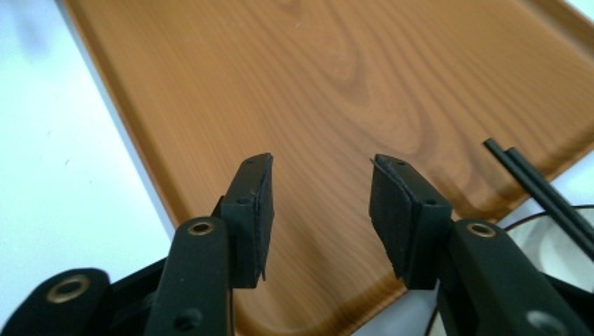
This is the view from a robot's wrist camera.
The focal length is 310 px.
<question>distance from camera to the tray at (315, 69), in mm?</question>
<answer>approx. 181 mm</answer>
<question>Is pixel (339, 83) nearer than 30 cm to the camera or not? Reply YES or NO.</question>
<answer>YES</answer>
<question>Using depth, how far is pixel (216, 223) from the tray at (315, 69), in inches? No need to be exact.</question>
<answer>approx. 5 in</answer>
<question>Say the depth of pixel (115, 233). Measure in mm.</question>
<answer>approx. 147 mm</answer>
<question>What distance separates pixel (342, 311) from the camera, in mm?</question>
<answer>approx. 135 mm</answer>
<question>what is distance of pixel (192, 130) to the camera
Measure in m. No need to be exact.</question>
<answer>approx. 0.17 m</answer>
